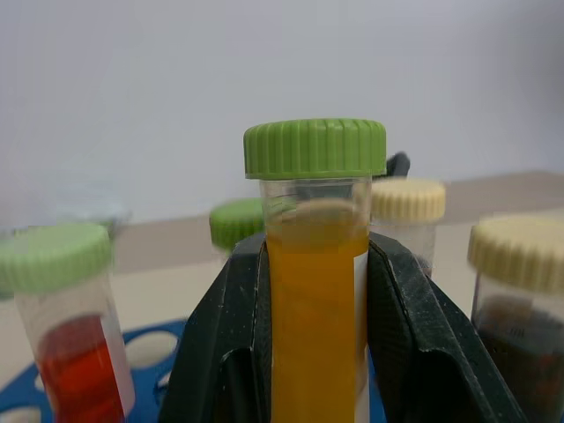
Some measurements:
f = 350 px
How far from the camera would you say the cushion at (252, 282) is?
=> Cushion not visible
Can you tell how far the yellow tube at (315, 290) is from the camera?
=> 7.7 cm
